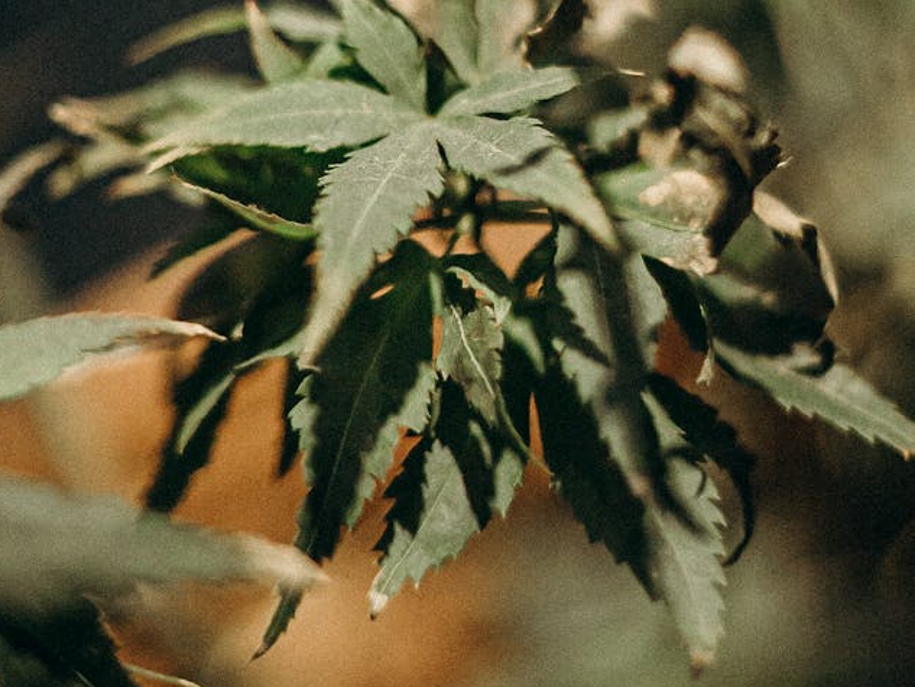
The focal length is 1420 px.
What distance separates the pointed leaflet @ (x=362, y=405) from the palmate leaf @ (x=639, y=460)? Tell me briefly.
I'd say 3.0 cm.
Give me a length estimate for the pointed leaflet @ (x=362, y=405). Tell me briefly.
4.8 cm or so.
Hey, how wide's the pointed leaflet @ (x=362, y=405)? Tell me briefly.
Roughly 1.4 cm.
